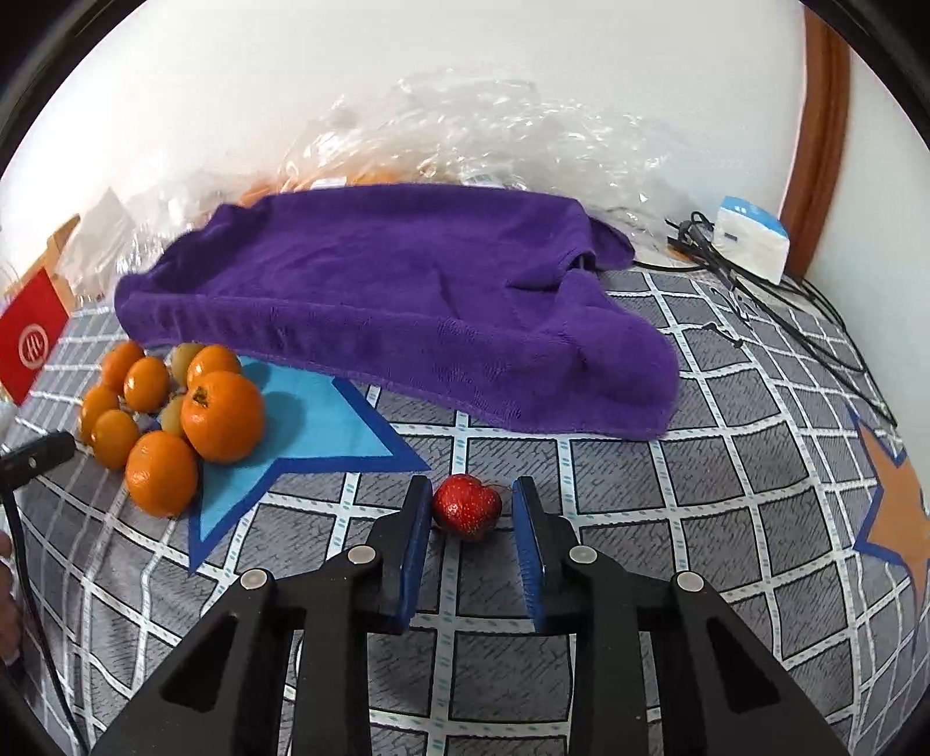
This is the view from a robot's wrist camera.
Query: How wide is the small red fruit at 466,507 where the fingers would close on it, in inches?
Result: Something like 0.9 in.
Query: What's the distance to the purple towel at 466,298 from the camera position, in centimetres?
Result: Close to 20.5 cm.
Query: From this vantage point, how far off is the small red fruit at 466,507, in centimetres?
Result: The small red fruit at 466,507 sits about 10.8 cm away.
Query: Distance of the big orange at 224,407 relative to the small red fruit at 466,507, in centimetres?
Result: 10.4 cm or so.
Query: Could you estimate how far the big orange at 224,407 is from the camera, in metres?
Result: It's roughly 0.121 m from the lens.
